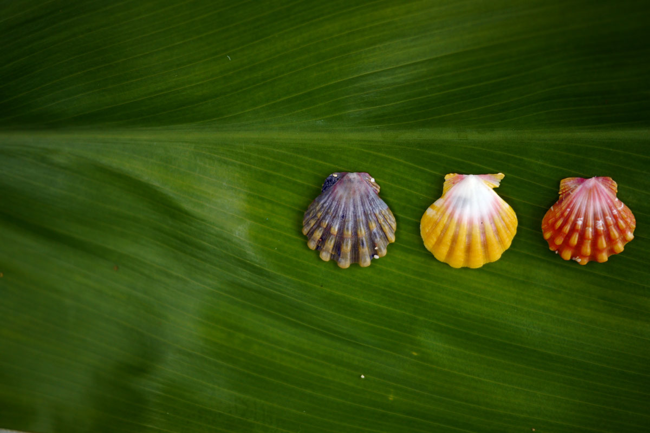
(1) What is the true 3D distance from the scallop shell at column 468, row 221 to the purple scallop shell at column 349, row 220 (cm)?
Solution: The direct distance between the scallop shell at column 468, row 221 and the purple scallop shell at column 349, row 220 works out to 3.1 centimeters.
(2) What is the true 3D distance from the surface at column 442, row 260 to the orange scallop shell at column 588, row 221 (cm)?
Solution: The direct distance between the surface at column 442, row 260 and the orange scallop shell at column 588, row 221 works out to 3.7 centimeters.
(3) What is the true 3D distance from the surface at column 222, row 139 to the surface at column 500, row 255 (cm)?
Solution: The direct distance between the surface at column 222, row 139 and the surface at column 500, row 255 works out to 7.9 centimeters.
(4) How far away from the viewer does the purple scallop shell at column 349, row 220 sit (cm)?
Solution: From the viewpoint of this photo, the purple scallop shell at column 349, row 220 is 11.7 centimeters away.
